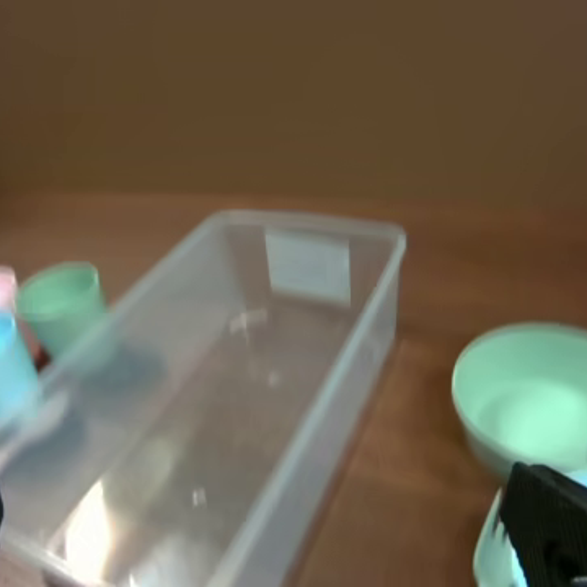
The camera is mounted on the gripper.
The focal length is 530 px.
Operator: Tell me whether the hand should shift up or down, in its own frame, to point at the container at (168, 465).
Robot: down
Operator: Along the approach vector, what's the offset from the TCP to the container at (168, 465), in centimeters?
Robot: 23.3cm
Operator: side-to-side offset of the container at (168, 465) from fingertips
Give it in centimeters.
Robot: left 7.5cm
